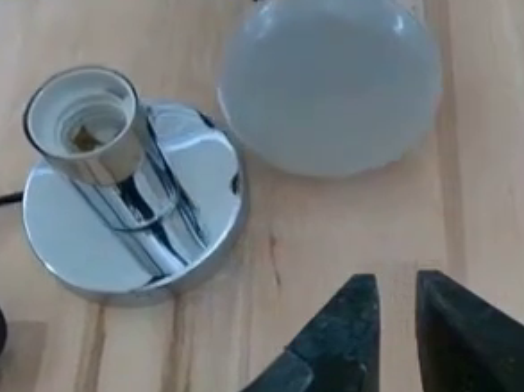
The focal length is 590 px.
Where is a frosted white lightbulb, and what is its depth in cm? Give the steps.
Position in the image: (329, 74)
Edges: (247, 12), (414, 146)
Size in pixels = √((414 − 247)² + (146 − 12)²) = 214 px
Physical size ≈ 9.0 cm
Distance from the camera = focal length × physical size / size in pixels = 590 × 9.0 / 214 = 24.8 cm
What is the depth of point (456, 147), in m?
0.28
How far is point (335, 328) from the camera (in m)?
0.08
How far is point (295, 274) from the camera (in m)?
0.25
